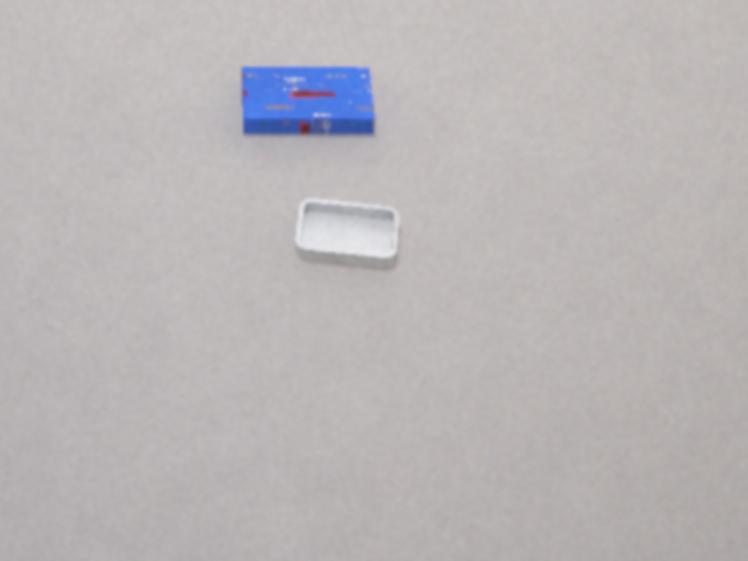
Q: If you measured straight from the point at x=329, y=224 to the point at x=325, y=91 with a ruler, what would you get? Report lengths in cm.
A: 13
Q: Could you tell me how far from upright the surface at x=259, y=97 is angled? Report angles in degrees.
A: 90
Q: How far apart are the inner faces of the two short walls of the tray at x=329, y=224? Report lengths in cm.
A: 7
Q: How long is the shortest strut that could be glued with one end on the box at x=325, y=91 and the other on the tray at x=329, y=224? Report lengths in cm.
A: 8
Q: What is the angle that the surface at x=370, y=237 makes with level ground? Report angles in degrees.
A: 0
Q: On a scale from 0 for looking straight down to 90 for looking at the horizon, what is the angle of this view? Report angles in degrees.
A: 39
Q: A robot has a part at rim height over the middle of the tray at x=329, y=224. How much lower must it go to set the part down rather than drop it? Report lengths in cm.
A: 1
